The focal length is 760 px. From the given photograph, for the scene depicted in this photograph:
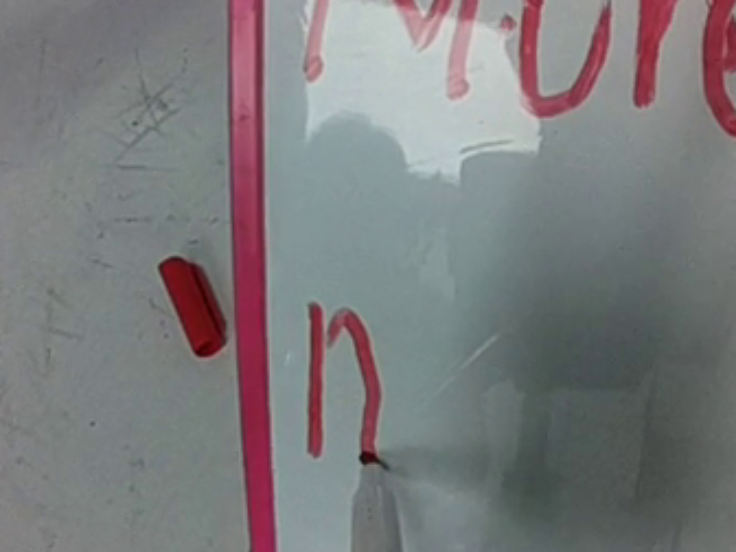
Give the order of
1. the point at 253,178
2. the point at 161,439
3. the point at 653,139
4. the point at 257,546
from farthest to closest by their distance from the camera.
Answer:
the point at 161,439 > the point at 257,546 > the point at 253,178 > the point at 653,139

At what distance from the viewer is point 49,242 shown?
0.312 meters

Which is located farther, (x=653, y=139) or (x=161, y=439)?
(x=161, y=439)

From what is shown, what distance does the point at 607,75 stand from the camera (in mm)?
105

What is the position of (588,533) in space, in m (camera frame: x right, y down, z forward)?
(0.041, 0.048, 0.132)

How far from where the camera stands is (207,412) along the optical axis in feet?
0.838

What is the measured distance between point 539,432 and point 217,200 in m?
0.210

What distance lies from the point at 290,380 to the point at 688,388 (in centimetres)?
7.1

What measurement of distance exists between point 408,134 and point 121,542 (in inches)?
7.30

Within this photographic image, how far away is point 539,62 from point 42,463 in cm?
23.0

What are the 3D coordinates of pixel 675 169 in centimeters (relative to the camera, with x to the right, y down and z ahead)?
(4.6, -1.6, 10.6)

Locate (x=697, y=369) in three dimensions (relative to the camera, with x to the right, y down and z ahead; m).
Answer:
(0.054, 0.015, 0.116)

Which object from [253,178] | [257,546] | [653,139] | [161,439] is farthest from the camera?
[161,439]

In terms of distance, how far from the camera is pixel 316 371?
5.34 inches

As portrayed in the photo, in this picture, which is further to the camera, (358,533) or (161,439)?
(161,439)

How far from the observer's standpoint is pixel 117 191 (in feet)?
1.052

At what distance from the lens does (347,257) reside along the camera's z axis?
0.415 ft

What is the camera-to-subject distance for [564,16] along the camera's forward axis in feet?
0.340

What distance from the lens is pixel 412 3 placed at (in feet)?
0.357

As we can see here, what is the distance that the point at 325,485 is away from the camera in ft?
0.475

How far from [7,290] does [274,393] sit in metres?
0.214

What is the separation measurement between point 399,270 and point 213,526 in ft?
0.483
